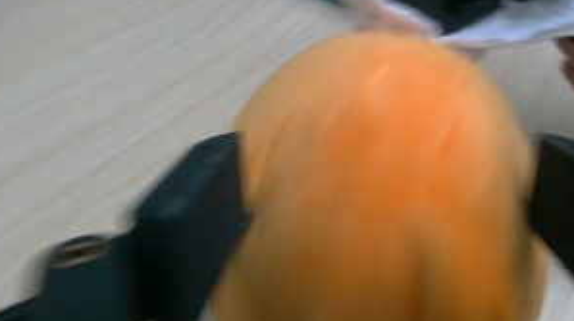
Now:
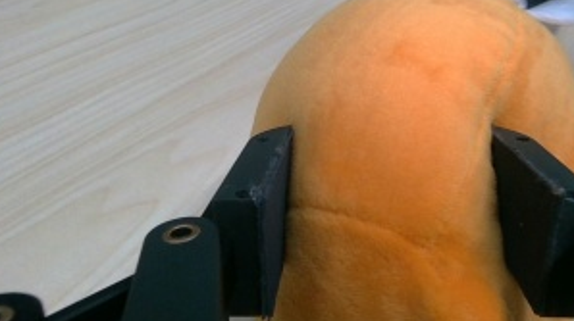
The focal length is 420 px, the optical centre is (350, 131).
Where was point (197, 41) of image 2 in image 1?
[153, 95]
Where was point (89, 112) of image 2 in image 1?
[41, 178]
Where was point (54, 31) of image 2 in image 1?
[11, 97]
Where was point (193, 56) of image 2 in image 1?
[148, 111]
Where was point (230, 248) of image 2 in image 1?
on the gripper
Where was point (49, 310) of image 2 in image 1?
out of view
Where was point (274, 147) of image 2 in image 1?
on the gripper
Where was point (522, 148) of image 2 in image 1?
on the gripper
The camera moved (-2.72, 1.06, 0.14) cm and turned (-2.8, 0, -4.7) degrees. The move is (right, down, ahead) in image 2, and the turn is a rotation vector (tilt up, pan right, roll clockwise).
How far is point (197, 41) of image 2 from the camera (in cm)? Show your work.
Same point in image 1: (153, 95)
Lens distortion: small
With the camera's turn undone = (153, 95) rotated by (2.8, 0, 4.7) degrees = (156, 58)
Shift in x = 156 - 197 = -41 px
Pixels from centre = 156 - 350 = -194 px
Depth = (focal length * move right - pixels from centre * move ahead) / shift = (420 * (-2.72) - (-194) * 0.14) / (-41) = (-1142.4 - (-27.16)) / (-41) = -1115.24 / (-41) = 27.2 cm
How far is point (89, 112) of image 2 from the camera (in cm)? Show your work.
Same point in image 1: (41, 178)
Lens distortion: small
With the camera's turn undone = (41, 178) rotated by (2.8, 0, 4.7) degrees = (40, 132)
Shift in x = 40 - 89 = -49 px
Pixels from centre = 40 - 350 = -310 px
Depth = (focal length * move right - pixels from centre * move ahead) / shift = (420 * (-2.72) - (-310) * 0.14) / (-49) = (-1142.4 - (-43.4)) / (-49) = -1099 / (-49) = 22.4 cm
